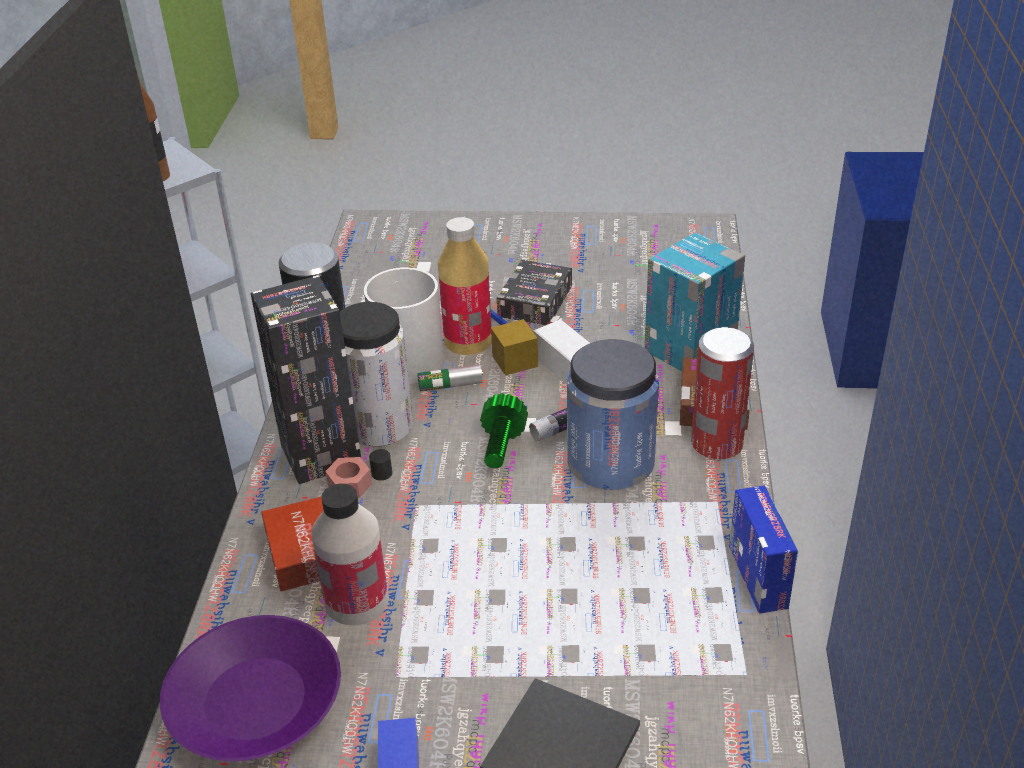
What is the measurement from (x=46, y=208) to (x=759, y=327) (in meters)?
1.96

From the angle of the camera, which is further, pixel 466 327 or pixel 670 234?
pixel 670 234

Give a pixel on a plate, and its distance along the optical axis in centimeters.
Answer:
(250, 688), 101.2 centimeters

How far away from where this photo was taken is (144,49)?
3.29 meters

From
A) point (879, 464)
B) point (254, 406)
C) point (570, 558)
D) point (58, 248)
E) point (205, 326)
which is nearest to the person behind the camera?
point (570, 558)

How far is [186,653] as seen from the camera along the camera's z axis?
1021 mm

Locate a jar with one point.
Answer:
(377, 372)

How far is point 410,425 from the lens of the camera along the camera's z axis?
1266 mm

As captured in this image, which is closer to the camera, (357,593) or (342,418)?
(357,593)

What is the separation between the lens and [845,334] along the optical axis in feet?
8.69

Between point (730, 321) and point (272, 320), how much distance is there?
1.704 feet

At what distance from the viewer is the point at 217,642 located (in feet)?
3.40

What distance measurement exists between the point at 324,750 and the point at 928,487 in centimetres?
86.4

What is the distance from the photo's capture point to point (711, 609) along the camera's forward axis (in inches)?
42.06

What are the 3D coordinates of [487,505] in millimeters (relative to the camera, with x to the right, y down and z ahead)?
(-24, 120, 1183)

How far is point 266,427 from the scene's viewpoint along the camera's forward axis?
128.9 centimetres

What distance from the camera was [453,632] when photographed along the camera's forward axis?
41.63 inches

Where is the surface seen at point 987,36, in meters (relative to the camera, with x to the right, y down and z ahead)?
(0.512, -0.374, 1.291)

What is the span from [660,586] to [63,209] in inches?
31.41
